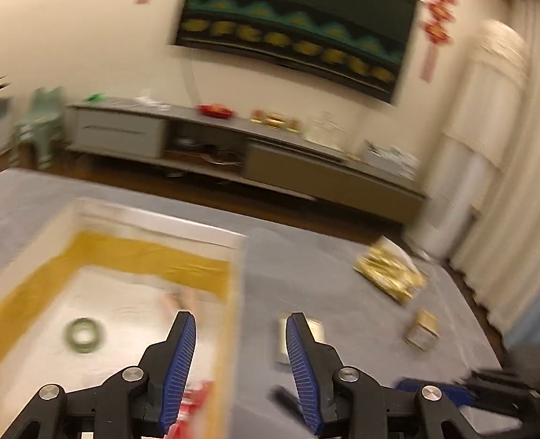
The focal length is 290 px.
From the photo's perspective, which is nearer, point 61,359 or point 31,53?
point 61,359

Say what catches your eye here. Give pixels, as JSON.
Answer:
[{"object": "box", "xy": [235, 284]}]

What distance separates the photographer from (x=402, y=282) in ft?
1.707

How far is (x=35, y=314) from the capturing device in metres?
0.230

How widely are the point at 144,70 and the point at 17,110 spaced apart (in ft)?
3.933

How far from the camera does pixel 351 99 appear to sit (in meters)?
1.719

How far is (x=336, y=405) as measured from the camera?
6.6cm

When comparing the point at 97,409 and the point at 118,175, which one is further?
the point at 118,175

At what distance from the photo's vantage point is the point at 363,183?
160.5 cm

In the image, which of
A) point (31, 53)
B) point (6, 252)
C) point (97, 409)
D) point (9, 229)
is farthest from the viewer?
point (31, 53)

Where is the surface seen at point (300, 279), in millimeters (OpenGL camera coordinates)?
(54, -103, -495)

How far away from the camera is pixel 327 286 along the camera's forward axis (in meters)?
0.500

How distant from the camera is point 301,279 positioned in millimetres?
496

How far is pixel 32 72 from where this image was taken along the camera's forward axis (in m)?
1.394

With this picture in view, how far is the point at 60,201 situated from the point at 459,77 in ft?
7.834

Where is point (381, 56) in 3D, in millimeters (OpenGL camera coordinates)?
(703, 1007, -1473)

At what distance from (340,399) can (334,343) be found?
34.9 centimetres

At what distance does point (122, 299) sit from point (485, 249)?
2085mm
